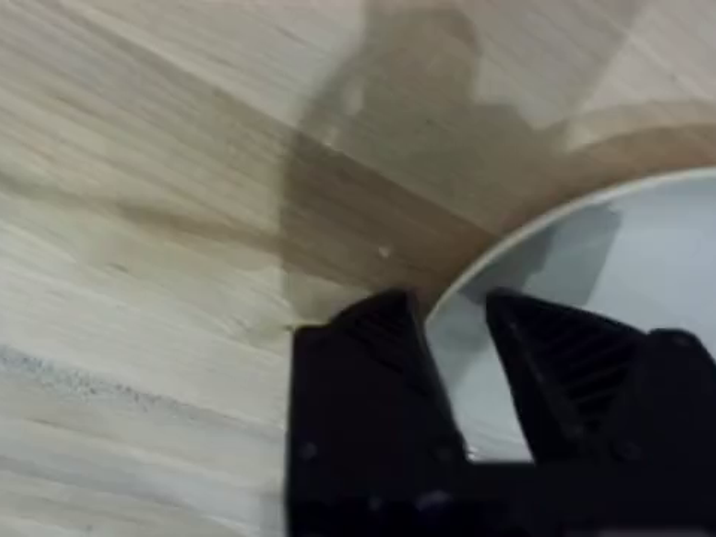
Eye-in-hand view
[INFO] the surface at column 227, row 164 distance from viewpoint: 16.9cm
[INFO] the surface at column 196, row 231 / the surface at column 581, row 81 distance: 12.9cm
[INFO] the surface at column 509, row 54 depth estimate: 15.7cm
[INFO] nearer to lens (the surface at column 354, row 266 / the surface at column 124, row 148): The surface at column 124, row 148
